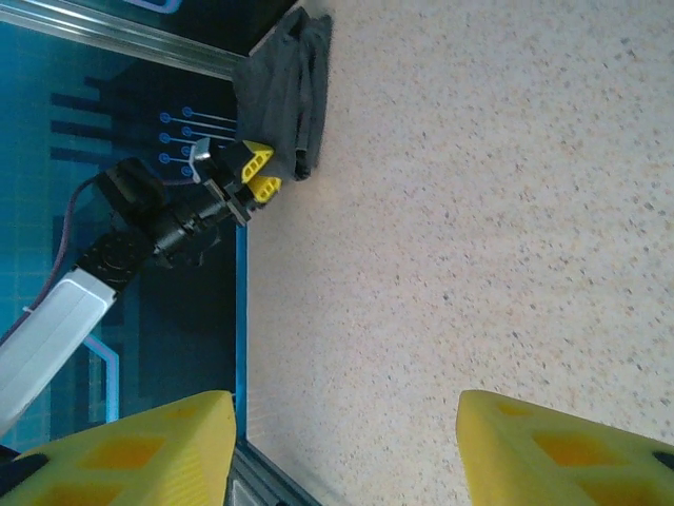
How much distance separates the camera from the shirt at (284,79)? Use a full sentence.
The depth of the shirt at (284,79) is 54.3 centimeters.
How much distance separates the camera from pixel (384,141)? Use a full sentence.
The depth of pixel (384,141) is 43.9 centimeters.
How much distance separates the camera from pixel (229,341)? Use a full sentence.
The depth of pixel (229,341) is 80.2 centimeters.
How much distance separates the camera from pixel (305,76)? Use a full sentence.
The depth of pixel (305,76) is 52.2 centimeters.
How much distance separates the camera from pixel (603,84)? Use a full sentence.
The depth of pixel (603,84) is 26.4 centimeters.
